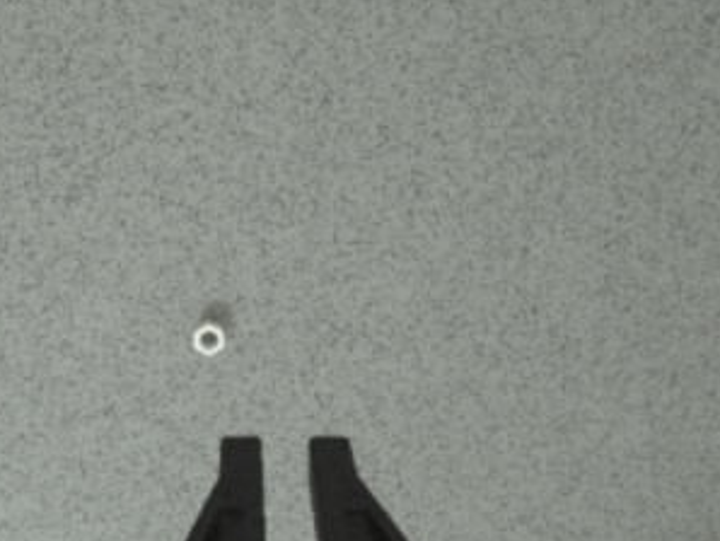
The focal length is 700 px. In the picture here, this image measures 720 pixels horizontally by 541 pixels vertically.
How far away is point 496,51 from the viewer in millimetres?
240

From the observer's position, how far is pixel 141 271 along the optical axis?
230 millimetres

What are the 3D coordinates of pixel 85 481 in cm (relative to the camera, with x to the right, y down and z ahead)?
(-9.8, 7.5, 24.6)

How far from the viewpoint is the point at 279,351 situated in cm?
25.1

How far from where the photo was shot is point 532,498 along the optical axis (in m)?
0.293

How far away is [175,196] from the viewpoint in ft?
0.742

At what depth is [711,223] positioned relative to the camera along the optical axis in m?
0.279

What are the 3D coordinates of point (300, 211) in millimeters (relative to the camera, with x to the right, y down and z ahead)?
(-21, -21, 238)

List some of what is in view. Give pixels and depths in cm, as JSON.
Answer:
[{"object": "nut", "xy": [208, 346], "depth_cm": 24.1}]

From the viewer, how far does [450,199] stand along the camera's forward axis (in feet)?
0.823

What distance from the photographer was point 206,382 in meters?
0.247
